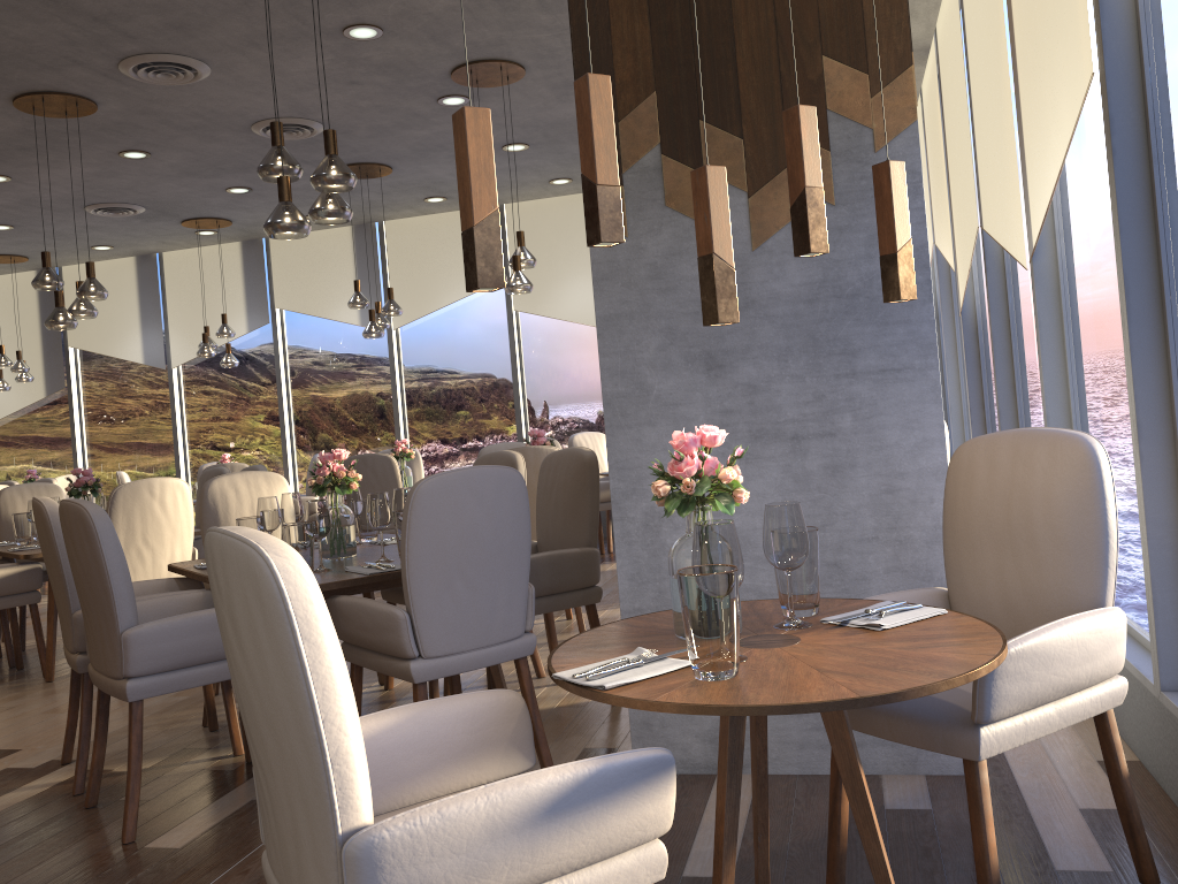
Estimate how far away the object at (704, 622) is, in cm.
169.8
